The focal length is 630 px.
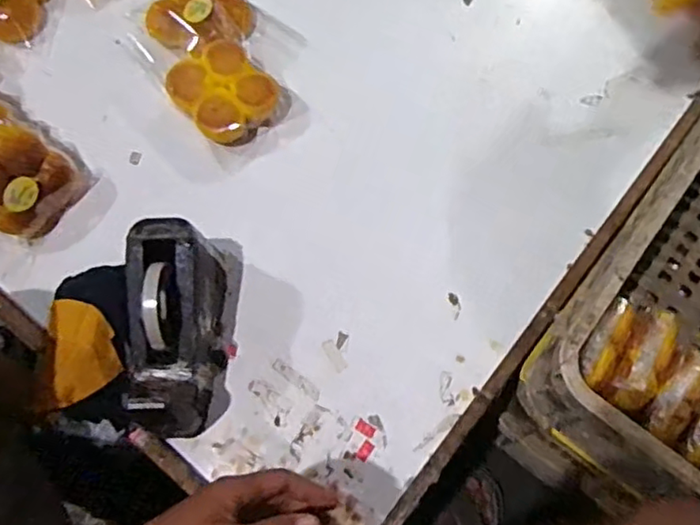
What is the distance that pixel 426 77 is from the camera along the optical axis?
0.801 meters

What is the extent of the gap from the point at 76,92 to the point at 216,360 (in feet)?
1.308

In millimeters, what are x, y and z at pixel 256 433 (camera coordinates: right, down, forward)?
(-98, 179, 664)

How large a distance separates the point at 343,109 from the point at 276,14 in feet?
0.529

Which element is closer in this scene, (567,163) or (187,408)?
(187,408)

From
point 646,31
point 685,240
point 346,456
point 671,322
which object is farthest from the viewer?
point 646,31

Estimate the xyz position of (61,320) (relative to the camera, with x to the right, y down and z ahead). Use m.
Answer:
(-0.294, 0.059, 0.649)

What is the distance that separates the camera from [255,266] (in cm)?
72.7

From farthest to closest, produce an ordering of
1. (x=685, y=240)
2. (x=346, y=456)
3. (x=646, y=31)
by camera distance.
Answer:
(x=646, y=31) → (x=685, y=240) → (x=346, y=456)

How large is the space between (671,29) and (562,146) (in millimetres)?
227

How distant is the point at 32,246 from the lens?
726 millimetres

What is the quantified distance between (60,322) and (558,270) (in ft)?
1.743

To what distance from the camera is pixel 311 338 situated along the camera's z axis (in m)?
0.696

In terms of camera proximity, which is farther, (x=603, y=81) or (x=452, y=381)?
(x=603, y=81)

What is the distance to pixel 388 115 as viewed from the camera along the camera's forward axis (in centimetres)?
79.0

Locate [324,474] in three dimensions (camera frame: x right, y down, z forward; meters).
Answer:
(-0.026, 0.218, 0.650)

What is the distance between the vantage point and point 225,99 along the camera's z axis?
0.736 m

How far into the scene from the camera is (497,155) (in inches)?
30.08

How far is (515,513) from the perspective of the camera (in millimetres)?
855

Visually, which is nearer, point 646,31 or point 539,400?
point 539,400

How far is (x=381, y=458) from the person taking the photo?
65.4 cm

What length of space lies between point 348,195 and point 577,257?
0.272 meters

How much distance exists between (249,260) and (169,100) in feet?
0.729
